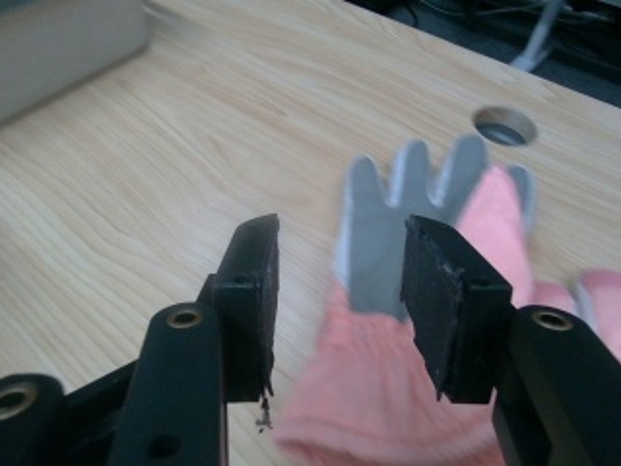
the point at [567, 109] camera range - 13.9 inches
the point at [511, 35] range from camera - 61.9 inches
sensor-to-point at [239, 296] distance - 2.9 inches
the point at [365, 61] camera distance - 15.3 inches
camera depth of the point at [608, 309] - 8.2 inches
